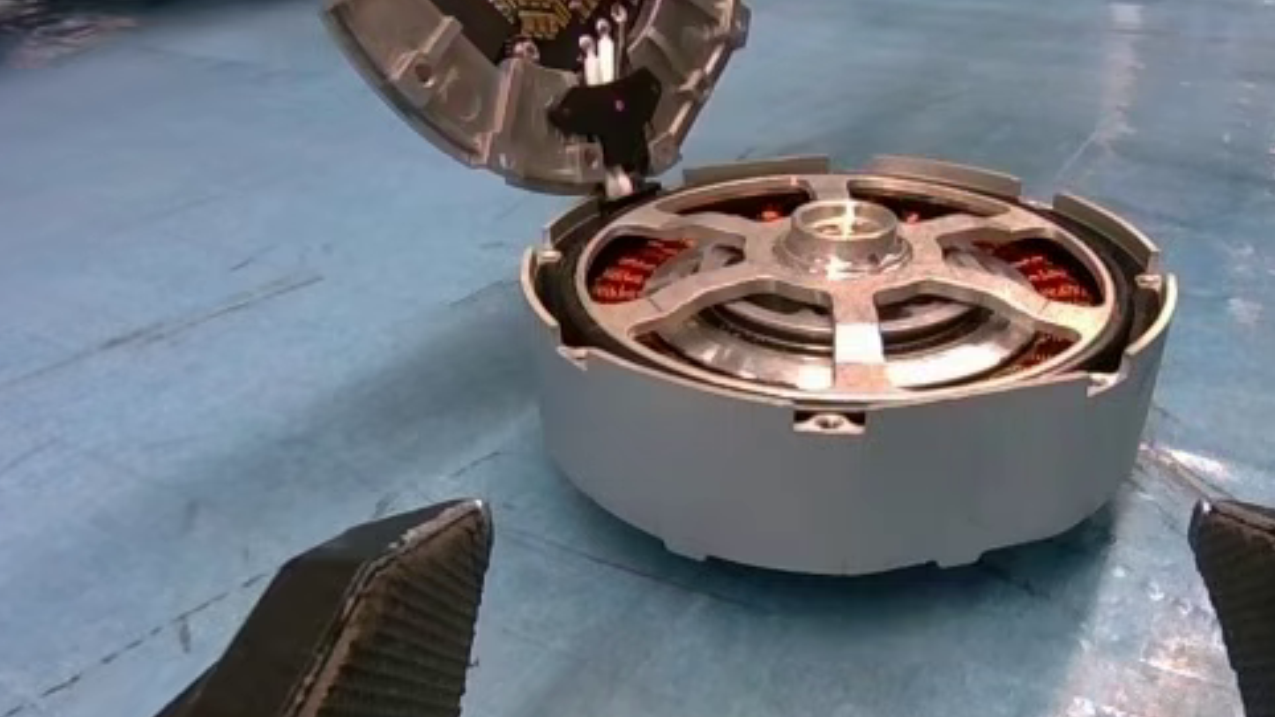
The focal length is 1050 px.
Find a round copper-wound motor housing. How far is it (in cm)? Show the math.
Position in the image: (813, 369)
Edge pixels: (540, 366), (1157, 366)
Size in the image = 1157 - 540 = 617 px
Actual size: about 7.9 cm
Distance = focal length * actual size / size in the image = 1050 * 7.9 / 617 = 13.4 cm
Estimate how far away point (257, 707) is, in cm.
6.5
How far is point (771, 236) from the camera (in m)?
0.156
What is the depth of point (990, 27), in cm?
43.0
